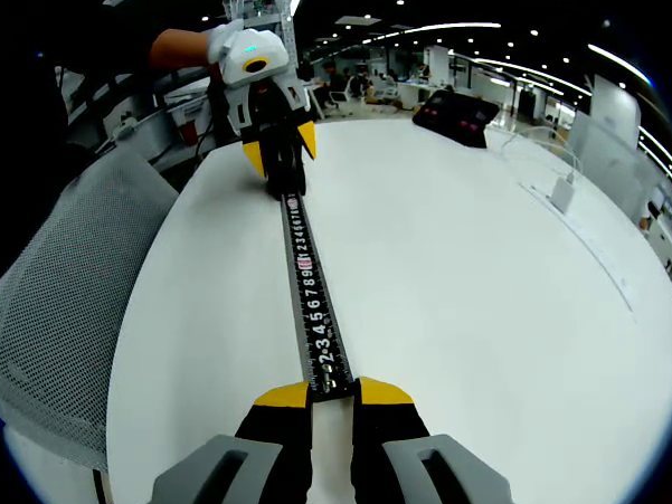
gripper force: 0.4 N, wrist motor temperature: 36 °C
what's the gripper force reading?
0.4 N
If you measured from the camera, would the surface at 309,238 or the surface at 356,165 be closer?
the surface at 309,238
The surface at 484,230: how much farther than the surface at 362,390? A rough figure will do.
around 13 centimetres
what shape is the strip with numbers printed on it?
it's a long, thin, straight strip.
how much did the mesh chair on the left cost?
can't tell from a photo
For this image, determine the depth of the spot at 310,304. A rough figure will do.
around 16 centimetres
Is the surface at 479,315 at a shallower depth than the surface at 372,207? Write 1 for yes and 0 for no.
1
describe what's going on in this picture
two grippers with yellow-tipped fingers are at either end of a black measuring tape stretched over a white table, with an office in the background.
